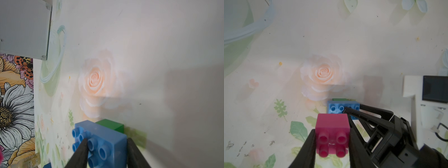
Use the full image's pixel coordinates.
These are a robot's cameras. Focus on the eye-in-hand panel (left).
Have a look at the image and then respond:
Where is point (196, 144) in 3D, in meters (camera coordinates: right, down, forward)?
(0.063, 0.043, 0.073)

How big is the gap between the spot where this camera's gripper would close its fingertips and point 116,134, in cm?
1.1

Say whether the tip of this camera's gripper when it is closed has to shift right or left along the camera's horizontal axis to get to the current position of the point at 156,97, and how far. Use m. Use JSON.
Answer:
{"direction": "right", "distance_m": 0.047}

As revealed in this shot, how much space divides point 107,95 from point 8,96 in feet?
2.177

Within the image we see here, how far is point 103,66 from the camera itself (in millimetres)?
141

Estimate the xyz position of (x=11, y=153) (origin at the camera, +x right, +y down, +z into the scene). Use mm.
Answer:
(-552, 356, 468)

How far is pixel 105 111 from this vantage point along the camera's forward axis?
5.36 inches

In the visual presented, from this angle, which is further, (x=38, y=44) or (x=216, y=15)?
(x=38, y=44)

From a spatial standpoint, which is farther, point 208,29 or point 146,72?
point 146,72

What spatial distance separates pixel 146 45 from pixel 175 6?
3.4 cm

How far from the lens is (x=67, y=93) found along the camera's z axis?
22.5 centimetres

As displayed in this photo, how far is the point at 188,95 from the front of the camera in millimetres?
77

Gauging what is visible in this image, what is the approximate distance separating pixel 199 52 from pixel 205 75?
1.6 centimetres

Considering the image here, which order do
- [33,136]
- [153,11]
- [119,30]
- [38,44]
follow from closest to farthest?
[153,11]
[119,30]
[38,44]
[33,136]

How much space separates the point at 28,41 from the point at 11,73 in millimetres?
378

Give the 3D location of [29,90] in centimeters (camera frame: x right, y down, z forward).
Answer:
(-50.7, 3.6, 54.7)

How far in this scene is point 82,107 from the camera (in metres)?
0.179

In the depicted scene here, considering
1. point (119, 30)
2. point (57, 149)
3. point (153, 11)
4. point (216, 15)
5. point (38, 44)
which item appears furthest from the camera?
point (38, 44)

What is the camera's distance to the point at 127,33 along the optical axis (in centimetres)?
11.5

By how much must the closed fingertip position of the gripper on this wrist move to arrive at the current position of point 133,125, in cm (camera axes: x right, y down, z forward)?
(2.8, -1.0, 1.4)

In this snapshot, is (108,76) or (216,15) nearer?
(216,15)

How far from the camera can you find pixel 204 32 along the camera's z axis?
7.3cm

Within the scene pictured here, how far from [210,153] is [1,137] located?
78.5 cm

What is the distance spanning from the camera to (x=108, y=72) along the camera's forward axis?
13.4 centimetres

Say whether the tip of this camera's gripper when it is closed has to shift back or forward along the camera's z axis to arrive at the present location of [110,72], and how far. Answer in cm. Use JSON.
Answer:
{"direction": "forward", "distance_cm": 3.7}

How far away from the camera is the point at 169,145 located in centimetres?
8.4

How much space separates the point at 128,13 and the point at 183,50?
0.237 feet
